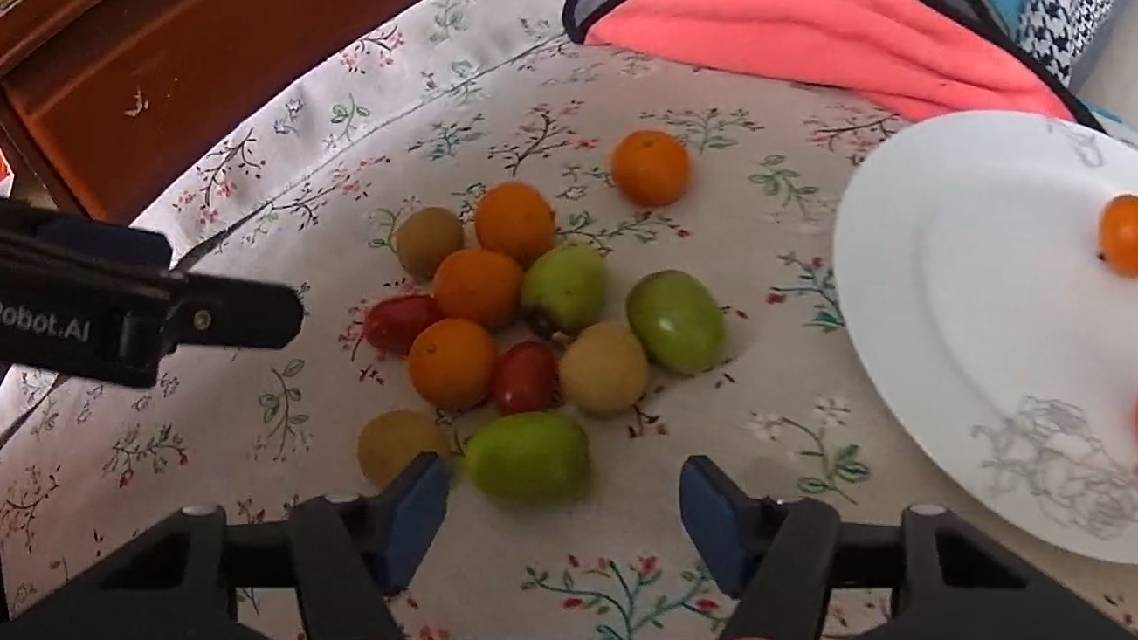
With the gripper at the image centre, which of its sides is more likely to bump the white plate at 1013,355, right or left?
Right

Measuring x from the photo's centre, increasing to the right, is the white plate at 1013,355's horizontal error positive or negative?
Positive

